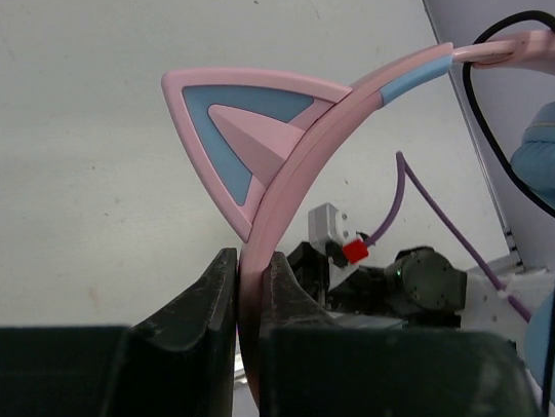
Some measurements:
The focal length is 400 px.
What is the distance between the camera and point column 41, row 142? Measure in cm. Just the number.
43.1
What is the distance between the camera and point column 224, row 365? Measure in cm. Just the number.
8.4
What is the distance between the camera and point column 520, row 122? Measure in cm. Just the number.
75.3
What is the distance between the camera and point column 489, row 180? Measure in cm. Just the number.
79.3
